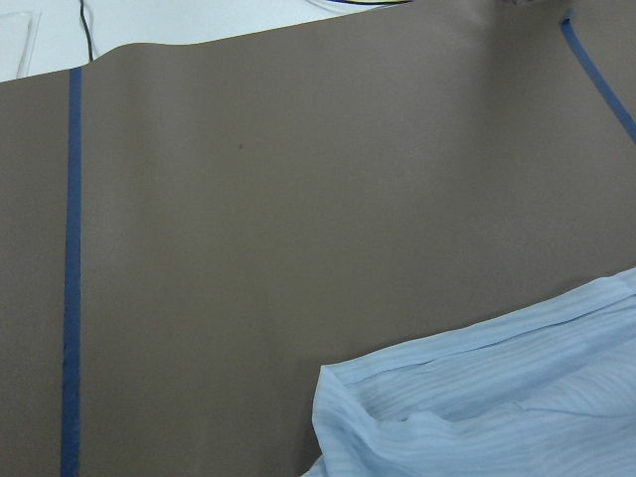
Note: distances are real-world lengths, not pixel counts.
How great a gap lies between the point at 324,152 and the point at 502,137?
128mm

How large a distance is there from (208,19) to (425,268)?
442 mm

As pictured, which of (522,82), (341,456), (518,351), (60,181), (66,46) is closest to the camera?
(341,456)

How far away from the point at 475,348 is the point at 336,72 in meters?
0.23

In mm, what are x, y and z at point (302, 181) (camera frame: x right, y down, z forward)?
(-11, -42, 322)

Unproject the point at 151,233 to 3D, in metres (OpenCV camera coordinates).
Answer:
(-0.111, -0.005, 0.307)

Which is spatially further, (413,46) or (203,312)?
(413,46)

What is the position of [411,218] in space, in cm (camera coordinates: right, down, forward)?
(6.2, -1.5, 30.5)

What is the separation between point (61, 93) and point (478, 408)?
14.83 inches

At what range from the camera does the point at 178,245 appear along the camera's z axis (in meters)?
0.30

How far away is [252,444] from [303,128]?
0.709 feet

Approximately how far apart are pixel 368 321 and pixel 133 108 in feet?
0.80

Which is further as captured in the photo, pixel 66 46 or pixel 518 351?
pixel 66 46

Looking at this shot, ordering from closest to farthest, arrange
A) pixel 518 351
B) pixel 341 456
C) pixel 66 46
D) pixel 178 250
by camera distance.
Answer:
pixel 341 456
pixel 518 351
pixel 178 250
pixel 66 46

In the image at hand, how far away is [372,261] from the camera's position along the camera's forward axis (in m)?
0.29

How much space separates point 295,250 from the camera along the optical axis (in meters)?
0.30

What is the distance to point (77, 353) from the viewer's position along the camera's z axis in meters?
0.27

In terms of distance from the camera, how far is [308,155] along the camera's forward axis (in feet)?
1.09

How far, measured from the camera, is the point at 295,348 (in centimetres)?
26.9

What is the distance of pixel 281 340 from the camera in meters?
0.27

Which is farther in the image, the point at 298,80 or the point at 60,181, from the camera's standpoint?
the point at 298,80

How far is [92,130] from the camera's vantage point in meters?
0.35

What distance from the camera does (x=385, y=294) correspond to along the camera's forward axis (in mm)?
282
